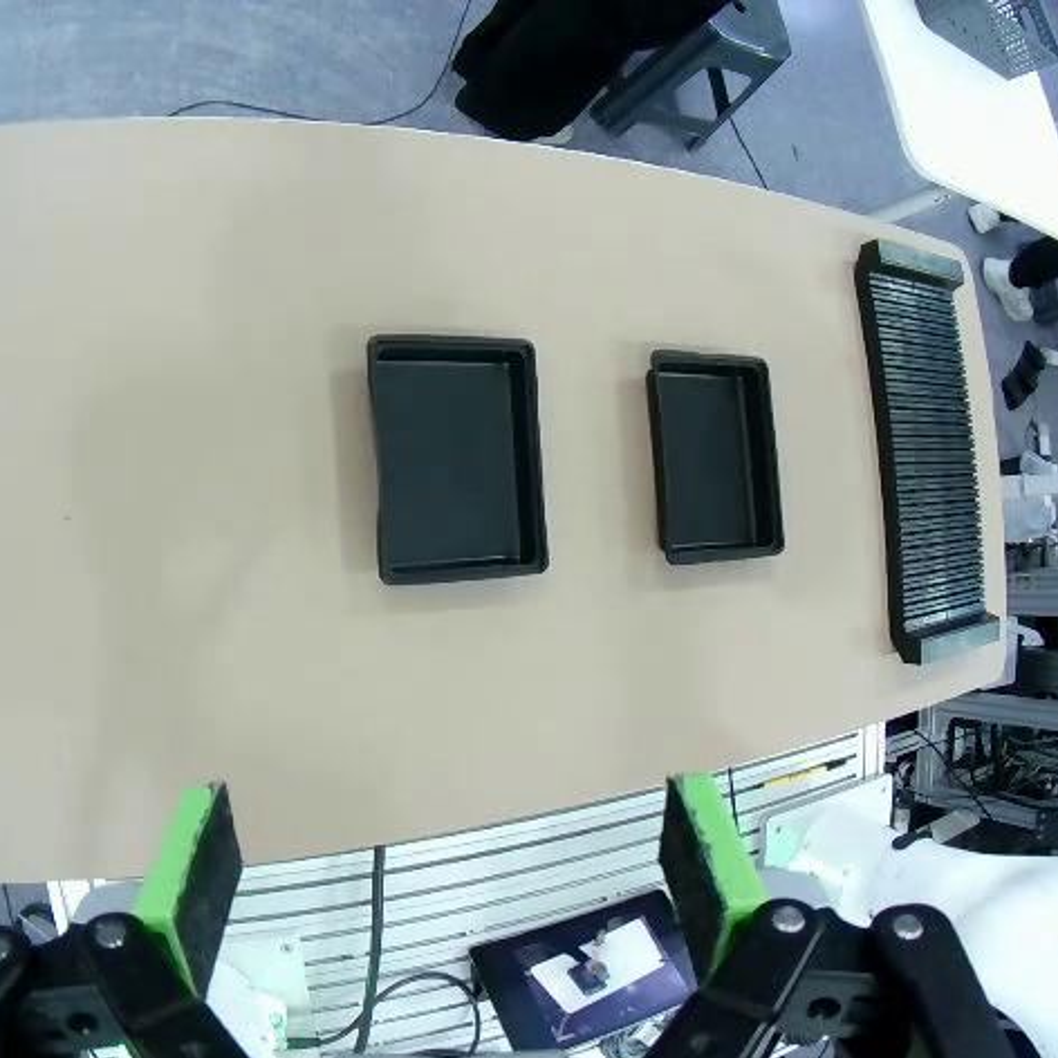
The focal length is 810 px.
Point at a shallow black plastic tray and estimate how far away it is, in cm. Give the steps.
Position in the image: (456, 397)
Edges: (450, 337), (464, 579)
Apparent size = sqrt((464 - 450)^2 + (579 - 337)^2) = 242 px
Physical size ≈ 18.9 cm
Distance from the camera = focal length * physical size / apparent size = 810 * 18.9 / 242 = 63.3 cm
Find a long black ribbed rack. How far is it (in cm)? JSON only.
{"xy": [904, 285], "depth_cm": 81.8}
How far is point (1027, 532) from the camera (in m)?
2.051
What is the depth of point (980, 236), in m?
2.324
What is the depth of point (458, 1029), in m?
0.788
